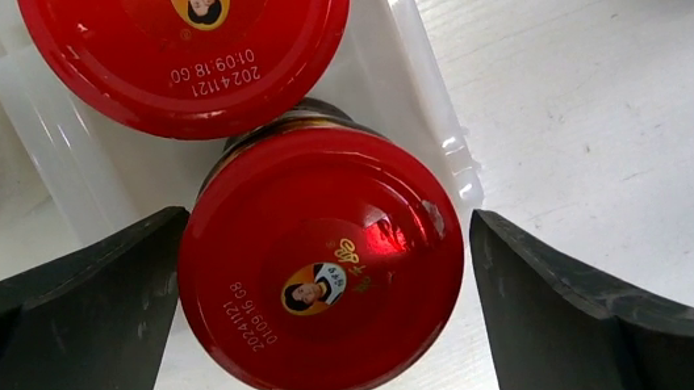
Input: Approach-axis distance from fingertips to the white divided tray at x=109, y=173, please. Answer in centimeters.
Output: 1.9
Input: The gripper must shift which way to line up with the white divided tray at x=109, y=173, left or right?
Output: left
